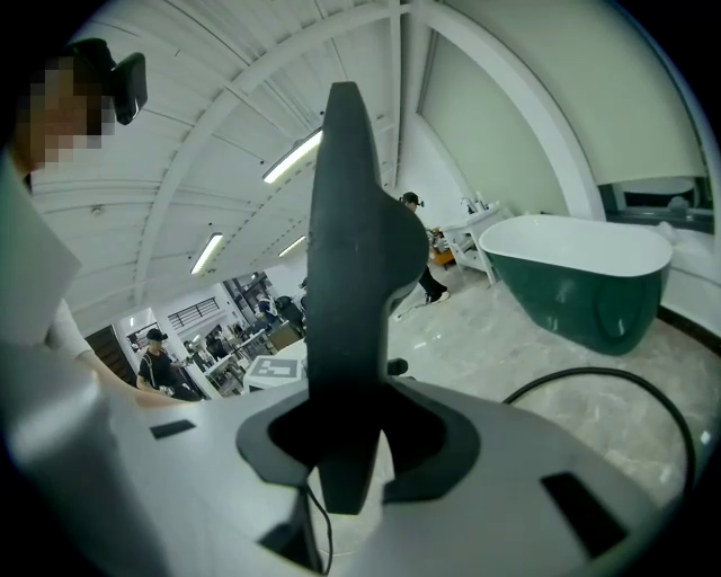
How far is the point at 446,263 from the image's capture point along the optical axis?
323.1 cm

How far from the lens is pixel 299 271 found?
5007mm

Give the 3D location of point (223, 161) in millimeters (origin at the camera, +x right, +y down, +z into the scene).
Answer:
(-1638, -1537, 1386)

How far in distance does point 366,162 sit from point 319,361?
8.8 cm

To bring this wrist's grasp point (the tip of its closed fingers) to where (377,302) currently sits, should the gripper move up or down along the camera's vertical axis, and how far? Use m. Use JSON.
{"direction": "up", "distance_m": 0.049}

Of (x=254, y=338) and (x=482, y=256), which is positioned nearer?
(x=482, y=256)

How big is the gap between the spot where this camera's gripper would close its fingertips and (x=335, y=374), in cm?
4.8

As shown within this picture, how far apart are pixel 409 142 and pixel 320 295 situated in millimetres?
3804

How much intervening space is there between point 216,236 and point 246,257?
7.594 feet

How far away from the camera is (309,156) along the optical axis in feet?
7.35

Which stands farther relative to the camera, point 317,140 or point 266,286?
point 266,286

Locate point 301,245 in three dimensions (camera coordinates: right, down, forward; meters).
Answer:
(-1.812, -1.380, 4.848)

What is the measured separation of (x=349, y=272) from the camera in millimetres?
64

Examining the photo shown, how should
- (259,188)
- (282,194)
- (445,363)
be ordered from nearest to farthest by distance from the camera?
(445,363) < (259,188) < (282,194)

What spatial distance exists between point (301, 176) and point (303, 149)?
114.1 centimetres

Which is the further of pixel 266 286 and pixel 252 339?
pixel 266 286

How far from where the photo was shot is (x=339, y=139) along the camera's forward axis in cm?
6.5

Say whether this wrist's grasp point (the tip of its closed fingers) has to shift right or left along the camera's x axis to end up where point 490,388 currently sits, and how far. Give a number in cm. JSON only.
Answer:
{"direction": "right", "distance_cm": 75.7}

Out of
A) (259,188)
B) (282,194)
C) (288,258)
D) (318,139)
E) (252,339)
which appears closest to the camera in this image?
(318,139)

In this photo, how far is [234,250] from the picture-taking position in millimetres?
3586

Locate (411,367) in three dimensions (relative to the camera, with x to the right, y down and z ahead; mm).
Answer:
(423, 651, 1337)

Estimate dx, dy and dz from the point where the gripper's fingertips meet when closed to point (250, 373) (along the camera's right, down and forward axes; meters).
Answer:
(-0.114, 0.037, 0.049)

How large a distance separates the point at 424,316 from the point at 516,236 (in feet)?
4.28

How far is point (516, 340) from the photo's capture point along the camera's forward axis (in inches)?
35.76

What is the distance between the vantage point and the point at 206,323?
4051 millimetres

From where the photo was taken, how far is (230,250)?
3.43 meters

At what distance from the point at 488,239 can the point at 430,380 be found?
1164mm
